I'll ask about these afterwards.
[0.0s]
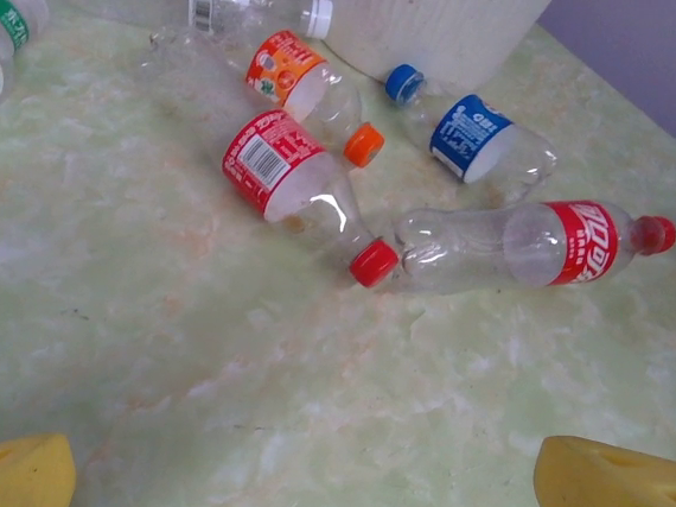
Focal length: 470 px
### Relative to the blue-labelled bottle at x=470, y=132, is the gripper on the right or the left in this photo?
left

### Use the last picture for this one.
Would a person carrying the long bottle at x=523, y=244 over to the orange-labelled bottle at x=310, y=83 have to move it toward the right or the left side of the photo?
left

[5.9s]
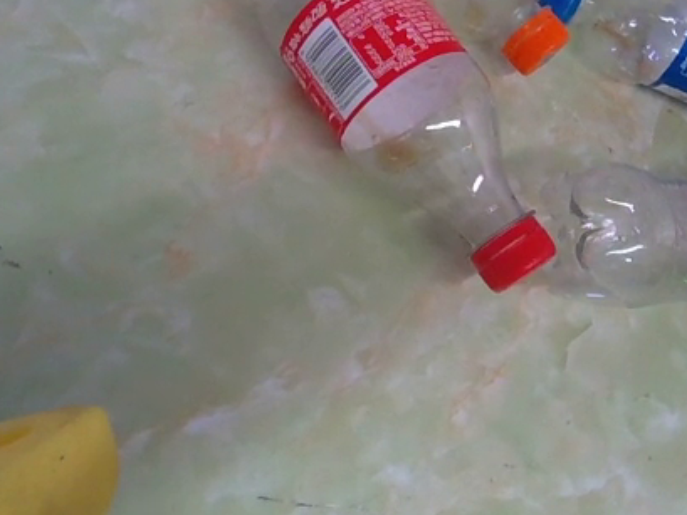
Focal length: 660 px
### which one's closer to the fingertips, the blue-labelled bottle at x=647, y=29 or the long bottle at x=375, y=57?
the long bottle

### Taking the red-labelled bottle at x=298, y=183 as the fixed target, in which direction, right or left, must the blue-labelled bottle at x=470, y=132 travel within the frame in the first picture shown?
left

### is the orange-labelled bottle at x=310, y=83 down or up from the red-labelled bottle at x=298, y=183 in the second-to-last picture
up

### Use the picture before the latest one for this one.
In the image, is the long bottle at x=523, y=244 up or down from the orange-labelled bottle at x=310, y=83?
down

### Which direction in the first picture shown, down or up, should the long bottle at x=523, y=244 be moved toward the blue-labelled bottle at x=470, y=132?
up

